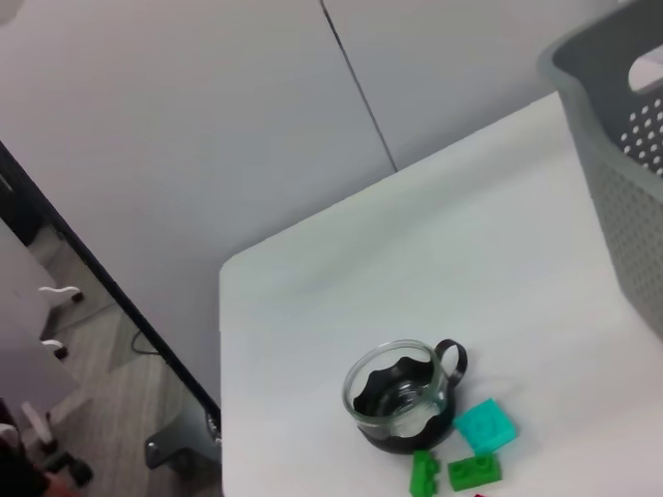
How far is the green blocks @ 453,472 from me, looking through this camera?
=> 0.400 m
Find the distance between the teal block @ 485,427 and the camera.
=> 0.420 m
I want to know how far the table @ 415,281 is from the green blocks @ 453,472.
=> 0.228 m
